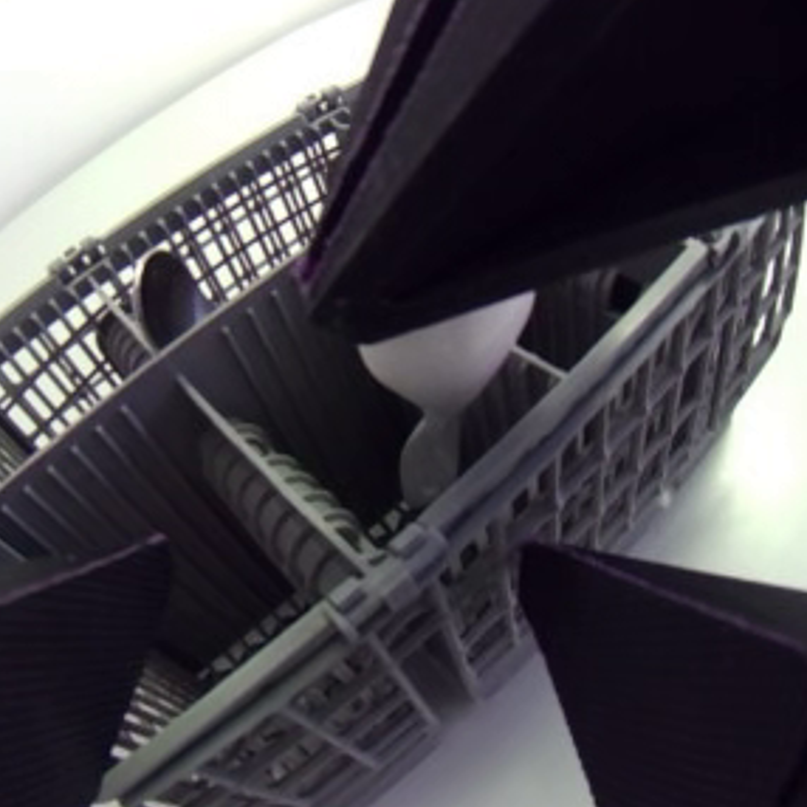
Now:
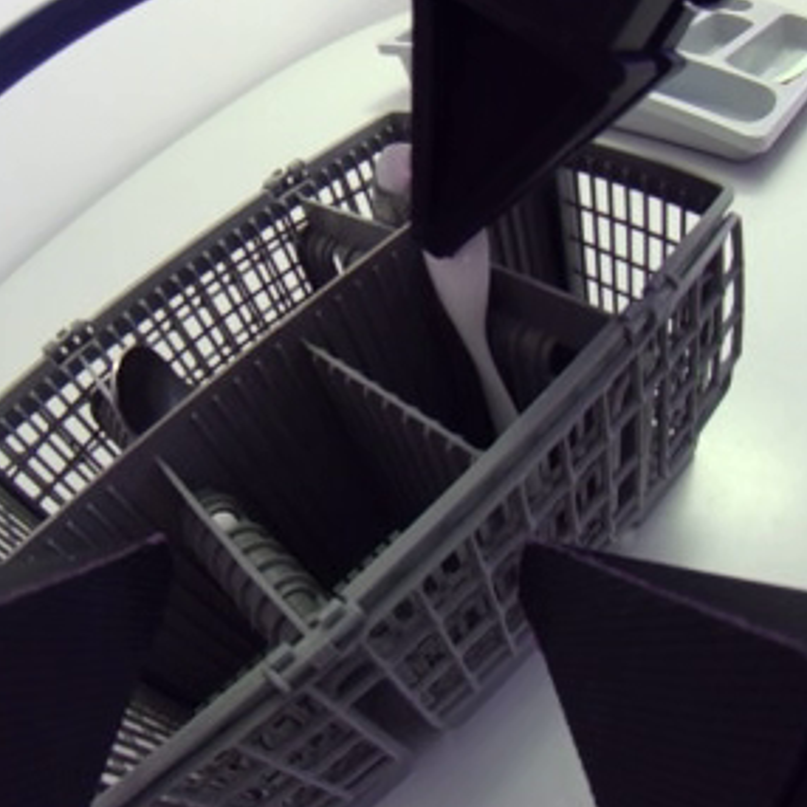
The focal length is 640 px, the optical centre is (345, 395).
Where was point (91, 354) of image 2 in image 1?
[101, 275]
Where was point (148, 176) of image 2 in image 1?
[153, 126]
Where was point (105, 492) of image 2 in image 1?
[118, 413]
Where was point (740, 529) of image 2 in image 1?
[780, 496]
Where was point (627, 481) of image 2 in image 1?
[683, 426]
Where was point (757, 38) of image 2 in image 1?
hidden
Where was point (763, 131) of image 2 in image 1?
out of view
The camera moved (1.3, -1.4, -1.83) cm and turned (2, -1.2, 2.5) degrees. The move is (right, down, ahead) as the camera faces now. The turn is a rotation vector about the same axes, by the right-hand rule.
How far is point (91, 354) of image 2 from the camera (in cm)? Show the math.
In image 1: (101, 275)
Lens distortion: too large to triangulate
Depth by eye ≈ 22.0 cm
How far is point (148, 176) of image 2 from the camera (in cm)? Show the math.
In image 1: (153, 126)
Lens distortion: too large to triangulate
Depth by eye ≈ 62.5 cm
